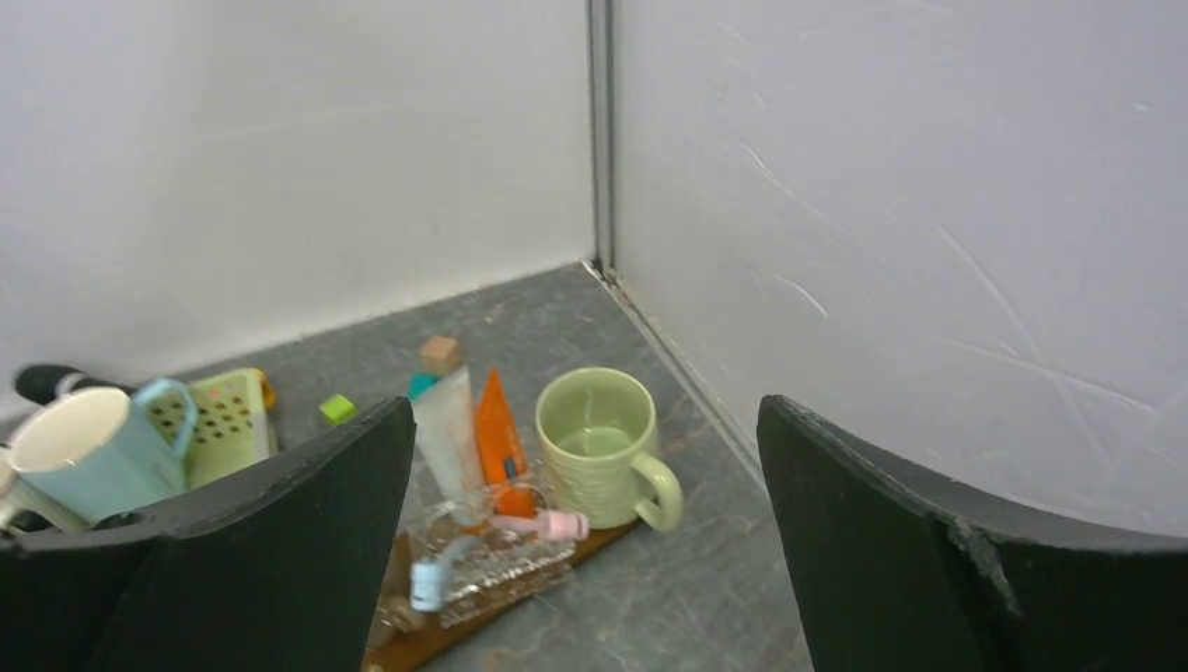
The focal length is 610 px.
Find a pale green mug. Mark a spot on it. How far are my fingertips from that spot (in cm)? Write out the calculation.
Where the fingertips would meet: at (584, 406), depth ≈ 15.0 cm
Pale green mug: at (608, 472), depth ≈ 43.1 cm
Forward = object depth - fingertip depth = 43.1 - 15.0 = 28.1 cm
Right of the fingertips ≈ 1.4 cm
Down from the fingertips ≈ 7.9 cm
Total distance = sqrt(forward^2 + right^2 + down^2) = sqrt(28.1^2 + 1.4^2 + 7.9^2) = 29.2 cm
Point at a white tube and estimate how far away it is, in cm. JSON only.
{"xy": [443, 406], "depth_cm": 37.1}
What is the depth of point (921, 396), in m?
0.393
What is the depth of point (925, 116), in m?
0.330
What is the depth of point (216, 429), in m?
0.562
